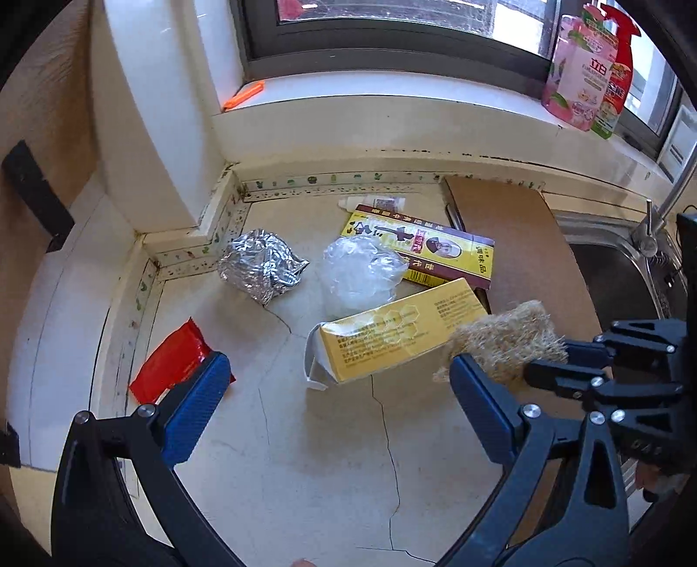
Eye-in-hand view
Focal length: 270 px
The dark red box located at <431, 251> has a depth from the camera of 0.235 m.
A gripper closing on the yellow box located at <392, 336> needs an opening of about 0.042 m.
Between the counter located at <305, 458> and the foil ball, the lens is nearest to the counter.
The direct distance between the counter and the dark red box located at <431, 251> works out to 0.206 m.
